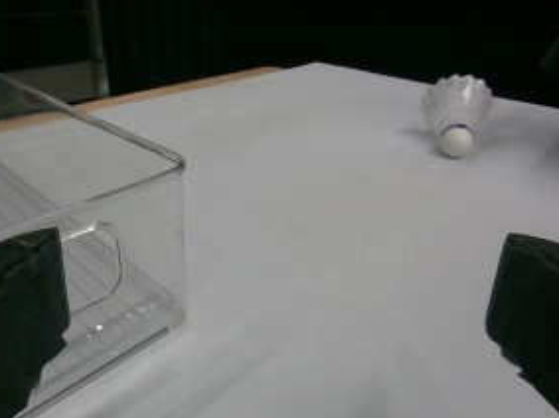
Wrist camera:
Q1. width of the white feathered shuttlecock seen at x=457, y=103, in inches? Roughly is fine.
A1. around 2 inches

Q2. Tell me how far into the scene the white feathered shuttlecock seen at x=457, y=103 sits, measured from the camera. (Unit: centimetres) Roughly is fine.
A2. around 39 centimetres

